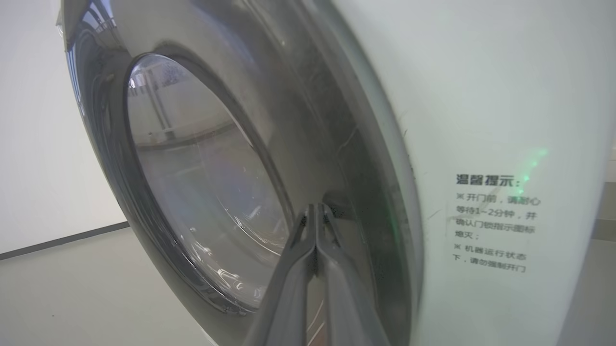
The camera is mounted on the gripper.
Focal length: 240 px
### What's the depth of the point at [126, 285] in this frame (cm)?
It's about 82.0 cm away.

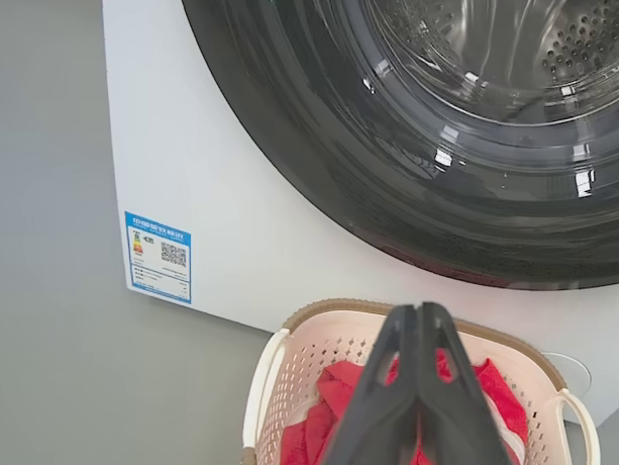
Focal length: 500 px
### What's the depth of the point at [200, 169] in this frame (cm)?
It's about 43.5 cm away.

